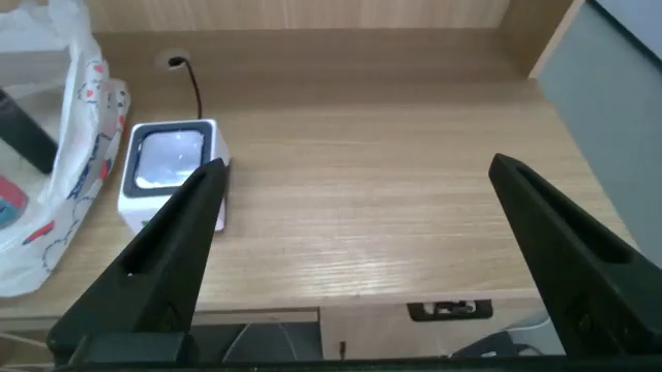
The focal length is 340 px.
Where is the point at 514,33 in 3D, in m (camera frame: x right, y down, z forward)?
(0.276, -0.221, 0.503)

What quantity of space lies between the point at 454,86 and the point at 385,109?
0.352 ft

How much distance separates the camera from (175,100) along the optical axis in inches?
18.41

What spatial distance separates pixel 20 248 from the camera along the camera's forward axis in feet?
1.039

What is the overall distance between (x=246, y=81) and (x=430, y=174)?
273 mm

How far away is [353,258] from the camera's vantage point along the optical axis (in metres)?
0.334

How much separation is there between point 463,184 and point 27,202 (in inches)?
18.28

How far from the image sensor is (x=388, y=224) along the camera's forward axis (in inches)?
13.97

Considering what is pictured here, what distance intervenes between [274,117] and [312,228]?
16.0 centimetres

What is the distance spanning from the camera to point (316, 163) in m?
0.393

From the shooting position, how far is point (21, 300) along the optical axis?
329 mm

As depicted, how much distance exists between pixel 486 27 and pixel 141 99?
541 millimetres

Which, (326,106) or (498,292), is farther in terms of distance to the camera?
(326,106)

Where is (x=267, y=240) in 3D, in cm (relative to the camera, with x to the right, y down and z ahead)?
(-6.3, 5.9, 34.4)

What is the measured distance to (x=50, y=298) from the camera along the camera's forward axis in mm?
332

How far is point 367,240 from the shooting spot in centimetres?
34.5

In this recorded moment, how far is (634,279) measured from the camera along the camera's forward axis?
7.2cm

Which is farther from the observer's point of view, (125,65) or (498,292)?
(125,65)

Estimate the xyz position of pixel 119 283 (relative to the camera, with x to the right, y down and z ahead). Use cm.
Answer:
(-4.5, 2.2, 7.3)

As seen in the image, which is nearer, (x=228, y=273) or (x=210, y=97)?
(x=228, y=273)

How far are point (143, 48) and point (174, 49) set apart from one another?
49 millimetres
